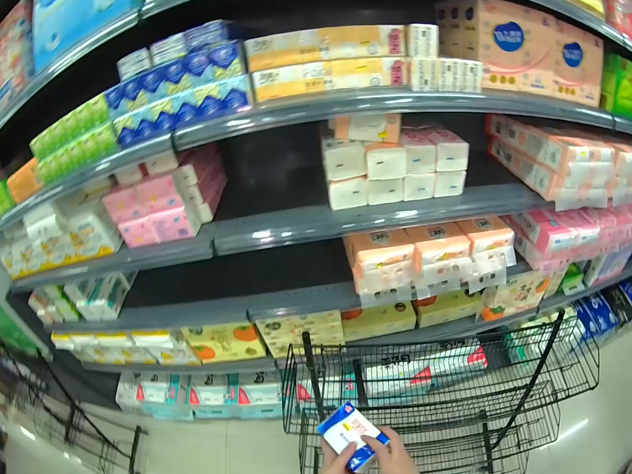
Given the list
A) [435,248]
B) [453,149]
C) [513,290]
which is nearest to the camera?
[453,149]

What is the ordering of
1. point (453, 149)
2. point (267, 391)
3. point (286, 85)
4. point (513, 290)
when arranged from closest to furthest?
1. point (286, 85)
2. point (453, 149)
3. point (513, 290)
4. point (267, 391)

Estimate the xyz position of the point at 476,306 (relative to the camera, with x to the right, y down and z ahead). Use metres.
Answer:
(0.682, 0.295, 1.080)

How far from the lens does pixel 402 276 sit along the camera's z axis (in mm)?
810

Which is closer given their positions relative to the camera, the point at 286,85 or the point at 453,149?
the point at 286,85

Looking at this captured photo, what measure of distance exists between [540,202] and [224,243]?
1061mm

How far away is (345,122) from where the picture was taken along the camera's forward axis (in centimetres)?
62.3

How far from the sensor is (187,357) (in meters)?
1.082

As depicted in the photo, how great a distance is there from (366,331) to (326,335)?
0.174 meters

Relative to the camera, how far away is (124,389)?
140.5cm

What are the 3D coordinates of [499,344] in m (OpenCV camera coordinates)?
(1.168, 0.685, 1.496)

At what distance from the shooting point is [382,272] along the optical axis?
2.537 feet

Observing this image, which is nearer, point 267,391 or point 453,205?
point 453,205

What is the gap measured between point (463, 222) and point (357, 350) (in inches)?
37.24

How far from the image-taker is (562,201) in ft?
1.984

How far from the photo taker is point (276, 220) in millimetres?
720

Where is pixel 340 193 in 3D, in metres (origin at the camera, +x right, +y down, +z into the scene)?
(0.059, -0.108, 0.708)

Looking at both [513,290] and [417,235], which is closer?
[417,235]

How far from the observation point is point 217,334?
1.028 metres

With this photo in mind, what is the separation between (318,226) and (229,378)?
4.025 ft

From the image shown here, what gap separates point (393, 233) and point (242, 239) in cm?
42.3

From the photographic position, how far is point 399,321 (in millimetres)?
1092

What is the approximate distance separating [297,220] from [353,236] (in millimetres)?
187
